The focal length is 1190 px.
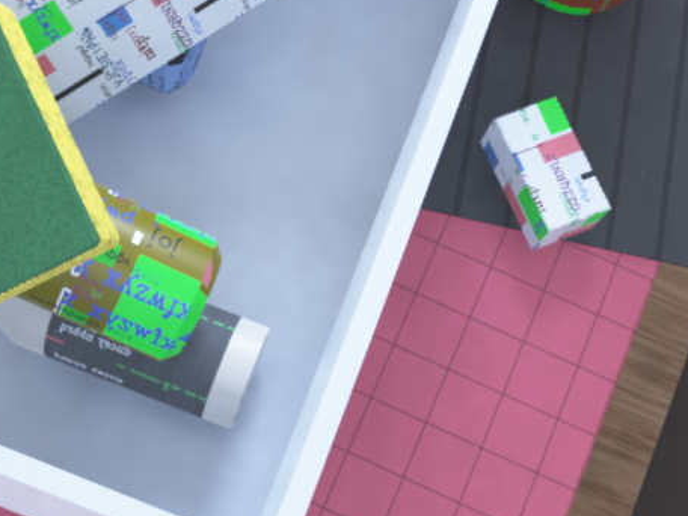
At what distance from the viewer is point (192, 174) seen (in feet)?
2.12

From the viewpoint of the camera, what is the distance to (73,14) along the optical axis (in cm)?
53.9

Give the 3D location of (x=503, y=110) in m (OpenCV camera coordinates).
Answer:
(0.090, -0.084, 0.686)

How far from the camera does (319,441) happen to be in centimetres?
39.1

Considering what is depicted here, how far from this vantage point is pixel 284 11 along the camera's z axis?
0.68 m

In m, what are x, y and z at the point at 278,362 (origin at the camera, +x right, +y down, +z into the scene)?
(-0.034, 0.055, 0.620)

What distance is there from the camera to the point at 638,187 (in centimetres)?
68.1

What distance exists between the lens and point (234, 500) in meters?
0.59

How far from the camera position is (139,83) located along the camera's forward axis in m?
0.64

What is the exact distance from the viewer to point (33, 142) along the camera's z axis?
448 mm

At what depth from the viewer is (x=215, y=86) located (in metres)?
0.66
